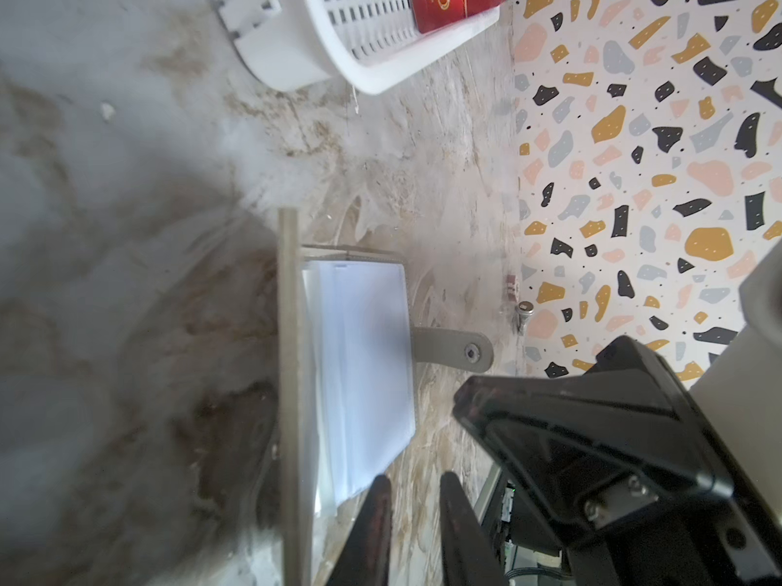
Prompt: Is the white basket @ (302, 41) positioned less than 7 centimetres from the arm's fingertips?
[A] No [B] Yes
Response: [A] No

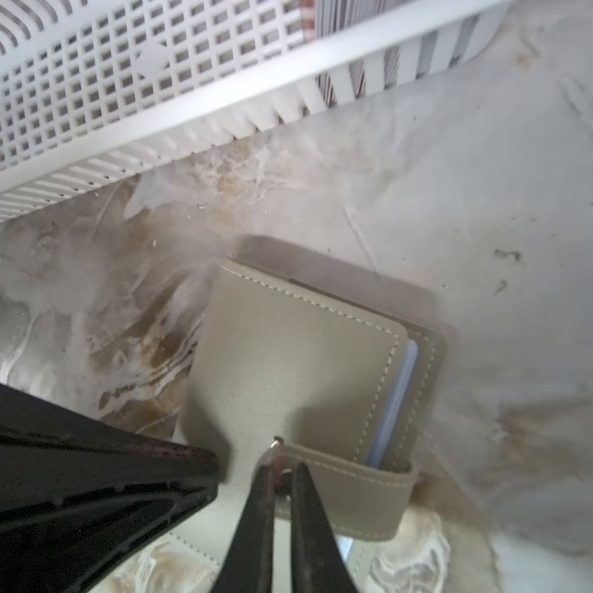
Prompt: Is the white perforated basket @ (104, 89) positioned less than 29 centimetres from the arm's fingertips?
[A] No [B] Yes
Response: [B] Yes

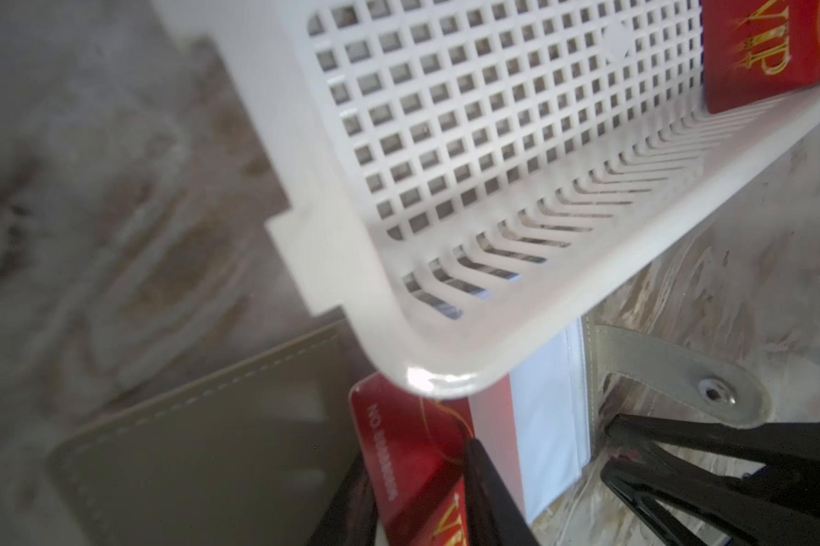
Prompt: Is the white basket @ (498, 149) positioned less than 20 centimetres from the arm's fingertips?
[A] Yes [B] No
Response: [A] Yes

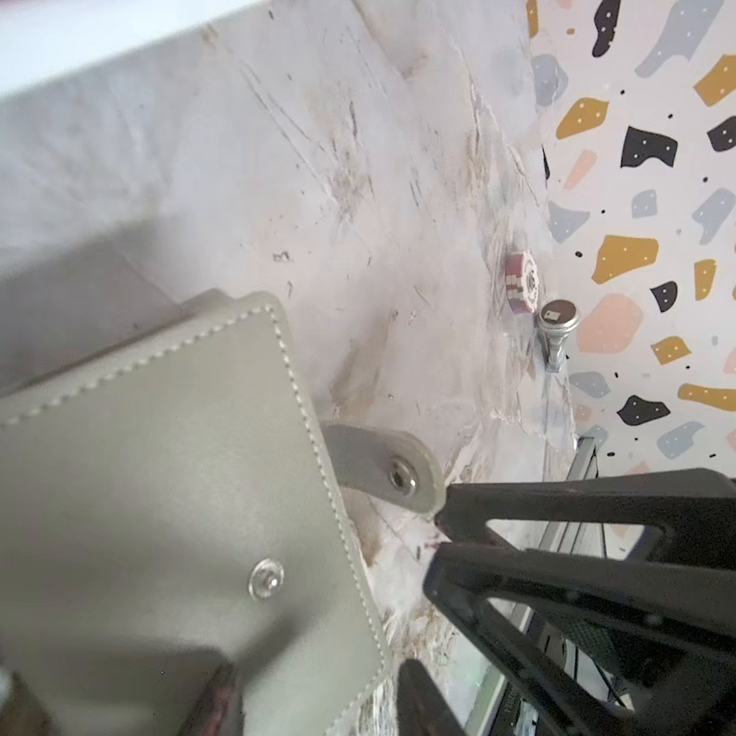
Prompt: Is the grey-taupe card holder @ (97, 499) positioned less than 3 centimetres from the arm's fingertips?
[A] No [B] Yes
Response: [A] No

